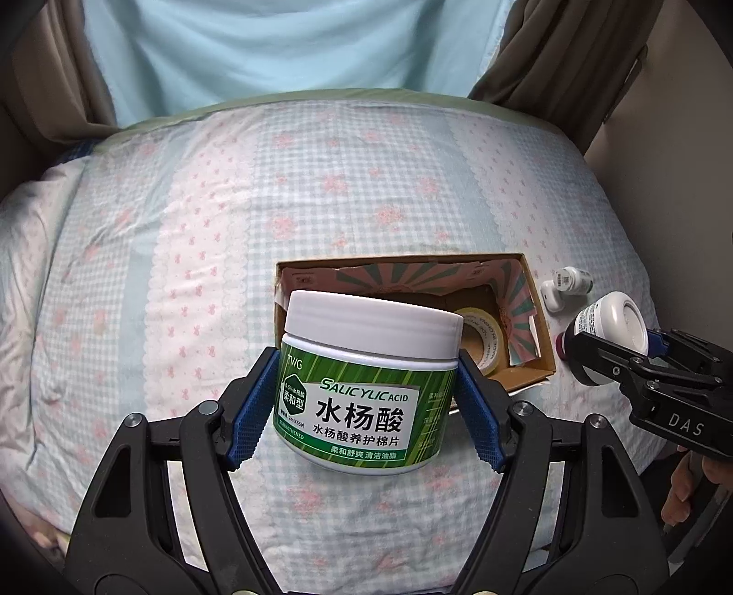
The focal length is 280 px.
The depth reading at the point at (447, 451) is 13 in.
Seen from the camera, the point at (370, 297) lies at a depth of 15 in.
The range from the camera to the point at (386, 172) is 19 in.
